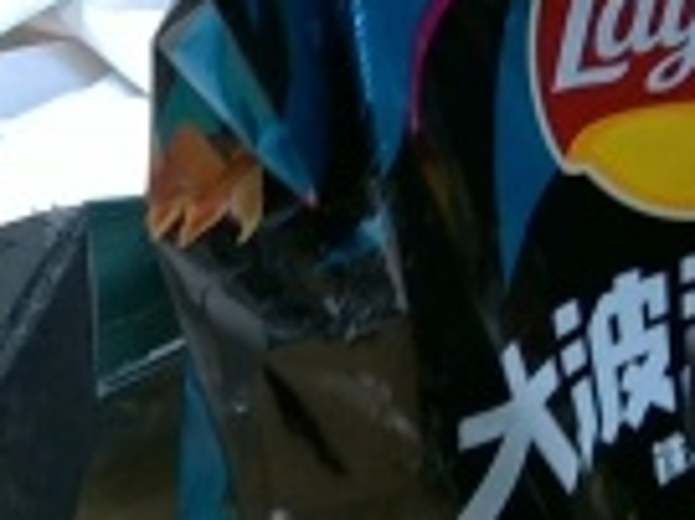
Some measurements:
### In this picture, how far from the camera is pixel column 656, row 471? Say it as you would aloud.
sixteen centimetres

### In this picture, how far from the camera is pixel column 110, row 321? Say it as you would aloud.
twenty-one centimetres

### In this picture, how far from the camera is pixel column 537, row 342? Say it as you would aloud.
fourteen centimetres

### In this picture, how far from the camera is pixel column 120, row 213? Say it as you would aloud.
twenty centimetres

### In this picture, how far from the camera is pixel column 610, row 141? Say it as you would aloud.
fifteen centimetres

